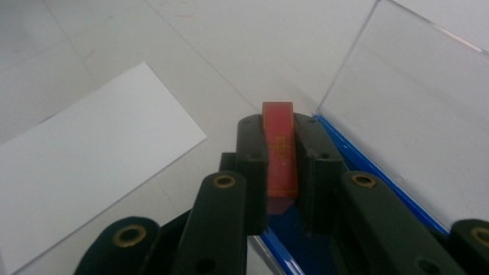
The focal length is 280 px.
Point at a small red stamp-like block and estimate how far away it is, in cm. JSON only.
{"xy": [276, 111], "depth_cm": 10.6}
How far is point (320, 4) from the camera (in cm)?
28.7
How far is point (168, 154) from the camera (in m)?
0.205
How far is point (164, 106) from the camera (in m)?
0.228
